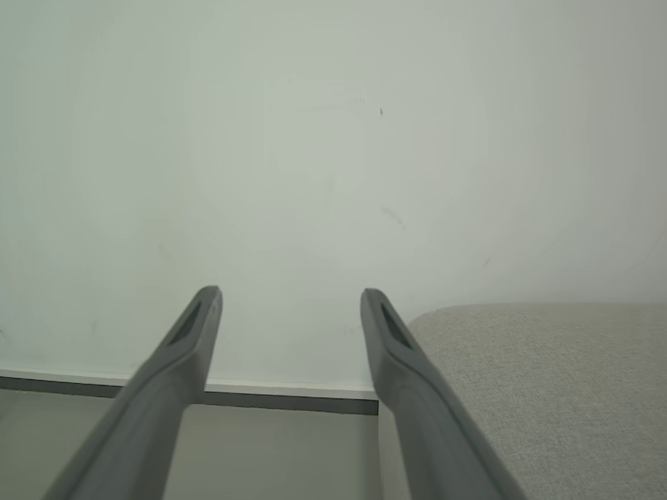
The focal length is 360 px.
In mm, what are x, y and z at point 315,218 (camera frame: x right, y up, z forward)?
(-36, 54, 616)

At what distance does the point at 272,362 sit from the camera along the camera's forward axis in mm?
724

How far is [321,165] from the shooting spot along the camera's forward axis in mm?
586

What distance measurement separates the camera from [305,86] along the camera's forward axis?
55.0 cm

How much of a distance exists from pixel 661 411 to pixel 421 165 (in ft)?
1.35

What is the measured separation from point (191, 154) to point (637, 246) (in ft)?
2.46

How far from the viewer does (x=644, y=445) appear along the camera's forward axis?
10.29 inches

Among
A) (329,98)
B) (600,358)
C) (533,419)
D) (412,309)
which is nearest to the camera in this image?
(533,419)

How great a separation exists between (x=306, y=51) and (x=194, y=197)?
0.980ft

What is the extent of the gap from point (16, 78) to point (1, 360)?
67.9cm

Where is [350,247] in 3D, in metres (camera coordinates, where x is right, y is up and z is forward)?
(0.025, 0.005, 0.631)

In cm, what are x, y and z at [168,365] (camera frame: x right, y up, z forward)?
(-3.7, -2.5, 7.2)

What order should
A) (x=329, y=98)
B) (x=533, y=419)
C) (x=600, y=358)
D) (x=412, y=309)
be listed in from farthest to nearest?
(x=412, y=309)
(x=329, y=98)
(x=600, y=358)
(x=533, y=419)

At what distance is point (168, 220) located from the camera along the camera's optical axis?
2.057 feet

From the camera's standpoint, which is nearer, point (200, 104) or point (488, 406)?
point (488, 406)

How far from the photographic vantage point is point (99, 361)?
0.75 m

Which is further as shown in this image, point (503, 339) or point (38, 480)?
point (38, 480)

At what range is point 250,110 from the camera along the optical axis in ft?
1.85

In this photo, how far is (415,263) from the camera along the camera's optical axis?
636 millimetres

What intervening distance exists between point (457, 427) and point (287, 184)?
1.846ft

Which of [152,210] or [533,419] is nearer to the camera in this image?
[533,419]

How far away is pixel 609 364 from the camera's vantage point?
1.131 feet

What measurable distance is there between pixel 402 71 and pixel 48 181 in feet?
2.14
